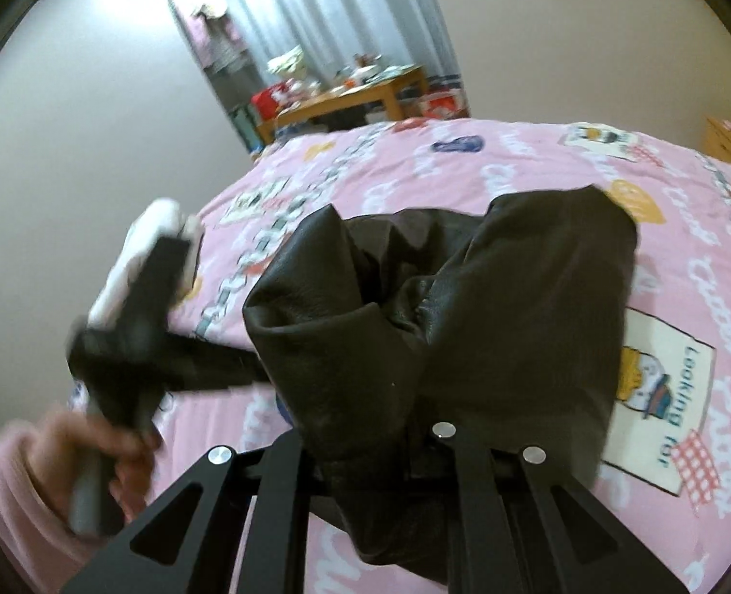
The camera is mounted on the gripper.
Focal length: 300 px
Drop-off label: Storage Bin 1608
<question>Say which is more distant from the camera: the wooden table at (350, 97) or the spot at (424, 182). Reply in plain English.</question>
<answer>The wooden table at (350, 97) is further.</answer>
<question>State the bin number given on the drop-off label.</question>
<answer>Storage Bin 1608</answer>
<question>Which is nearer in depth, the spot at (207, 180) or the point at (142, 248)? Reply in plain English.</question>
<answer>The point at (142, 248).</answer>
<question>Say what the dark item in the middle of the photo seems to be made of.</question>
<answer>It seems to be made of leather or a soft leather-like material.</answer>
<question>From the camera's point of view, is the spot at (317, 436) or the spot at (253, 222) farther away? Reply in plain English.</question>
<answer>The more distant is the spot at (253, 222).</answer>
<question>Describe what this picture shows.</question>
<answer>A black gripper is at a dark, crumpled leathery item above a pink printed bed cover, with a hand holding another black device at the left and a cluttered wooden table behind.</answer>
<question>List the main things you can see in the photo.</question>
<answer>A dark leathery item, a printed bed cover, a hand holding a black gripper device, a cluttered wooden table and a curtain are in view.</answer>
<question>Can you tell how far the pink printed bedspread at (468, 171) is from the camera? Reply in plain English.</question>
<answer>About 44.8cm.</answer>
